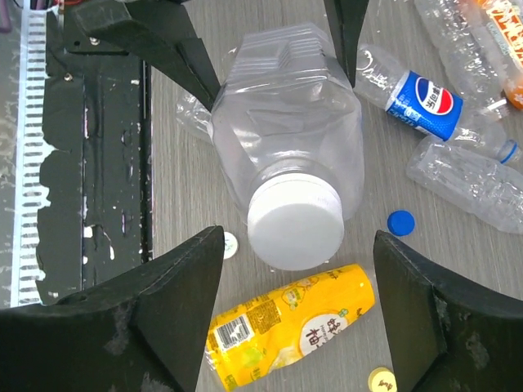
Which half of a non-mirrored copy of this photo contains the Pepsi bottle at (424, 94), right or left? right
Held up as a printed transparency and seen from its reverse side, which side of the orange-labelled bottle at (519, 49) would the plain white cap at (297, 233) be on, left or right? right
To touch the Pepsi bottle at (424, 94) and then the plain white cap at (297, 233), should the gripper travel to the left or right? left
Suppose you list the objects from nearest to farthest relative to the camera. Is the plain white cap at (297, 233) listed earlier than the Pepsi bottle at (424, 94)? yes
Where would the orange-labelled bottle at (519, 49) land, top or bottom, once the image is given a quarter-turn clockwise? bottom
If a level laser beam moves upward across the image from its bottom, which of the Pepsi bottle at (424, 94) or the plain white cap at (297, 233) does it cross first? the plain white cap
